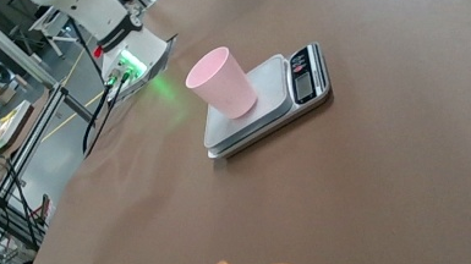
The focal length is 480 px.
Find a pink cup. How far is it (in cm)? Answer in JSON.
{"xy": [218, 80], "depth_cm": 63.5}
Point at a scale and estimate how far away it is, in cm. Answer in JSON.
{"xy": [291, 86], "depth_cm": 66.6}
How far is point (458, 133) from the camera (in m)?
0.45
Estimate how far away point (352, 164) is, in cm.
51.5
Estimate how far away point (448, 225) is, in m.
0.39
